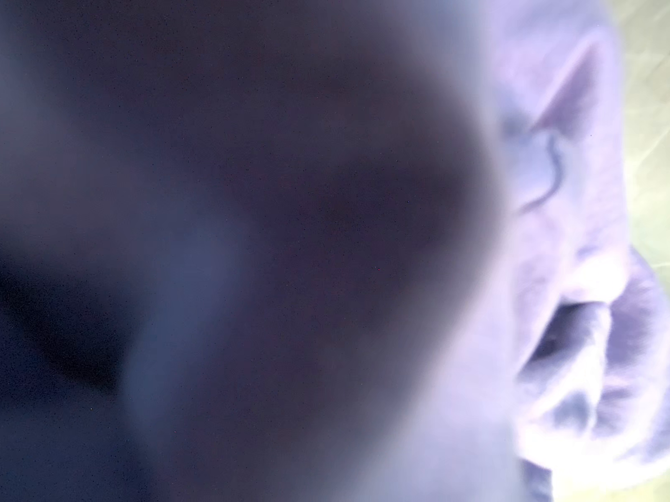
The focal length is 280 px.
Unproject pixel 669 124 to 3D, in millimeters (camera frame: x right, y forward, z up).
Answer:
(98, 77, 35)

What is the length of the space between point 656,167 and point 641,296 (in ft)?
0.126

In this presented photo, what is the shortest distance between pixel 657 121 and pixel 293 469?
0.128 metres

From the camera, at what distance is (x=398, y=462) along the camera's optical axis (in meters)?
0.063

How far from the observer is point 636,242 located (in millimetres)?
89

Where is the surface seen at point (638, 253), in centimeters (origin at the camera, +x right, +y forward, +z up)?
(10.2, 9.0, -0.1)

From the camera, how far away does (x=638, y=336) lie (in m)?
0.088

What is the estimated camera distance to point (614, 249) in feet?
0.263

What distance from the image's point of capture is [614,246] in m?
0.080

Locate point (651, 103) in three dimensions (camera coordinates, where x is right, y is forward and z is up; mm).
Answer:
(91, 75, 40)

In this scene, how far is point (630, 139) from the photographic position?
7.8 centimetres

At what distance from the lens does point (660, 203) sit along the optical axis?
0.279ft

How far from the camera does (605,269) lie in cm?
8.0

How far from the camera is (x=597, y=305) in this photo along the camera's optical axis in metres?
0.083
